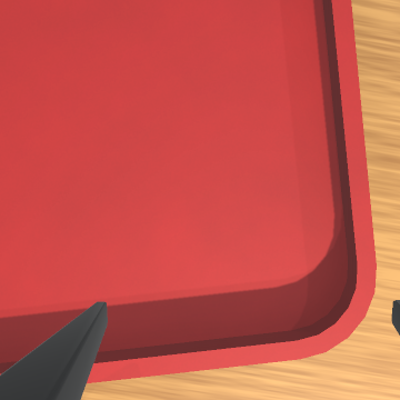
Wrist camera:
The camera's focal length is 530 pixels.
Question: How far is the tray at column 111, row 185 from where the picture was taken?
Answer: 221 millimeters

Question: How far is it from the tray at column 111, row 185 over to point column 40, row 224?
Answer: 33 millimeters

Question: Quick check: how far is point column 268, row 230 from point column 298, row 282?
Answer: 25 millimeters

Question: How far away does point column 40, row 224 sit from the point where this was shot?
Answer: 222 millimeters

